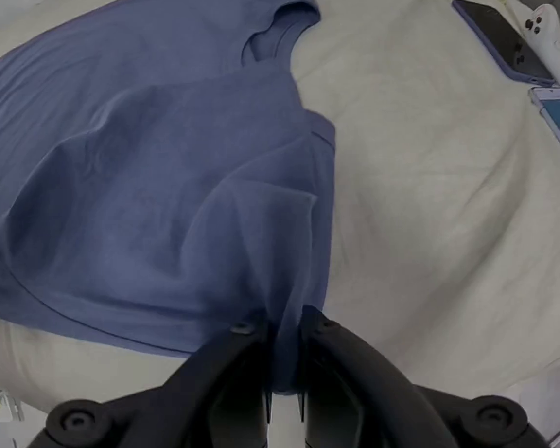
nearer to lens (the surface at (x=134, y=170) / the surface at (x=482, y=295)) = the surface at (x=482, y=295)
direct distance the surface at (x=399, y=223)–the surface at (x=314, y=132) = 76 millimeters
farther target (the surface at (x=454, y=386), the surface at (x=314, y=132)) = the surface at (x=314, y=132)
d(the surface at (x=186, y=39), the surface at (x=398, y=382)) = 300 millimeters
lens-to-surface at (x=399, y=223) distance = 140 millimeters
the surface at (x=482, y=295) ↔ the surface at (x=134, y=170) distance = 228 millimeters
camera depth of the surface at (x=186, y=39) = 221 millimeters
